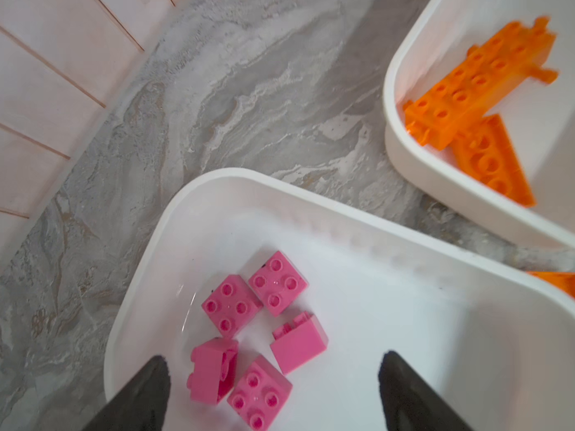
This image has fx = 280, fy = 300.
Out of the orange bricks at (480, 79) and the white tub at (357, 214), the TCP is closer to the white tub.
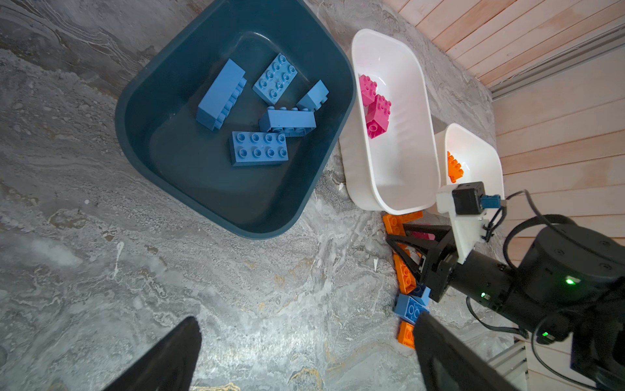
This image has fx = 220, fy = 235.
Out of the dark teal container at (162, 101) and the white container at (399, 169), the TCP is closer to the dark teal container.
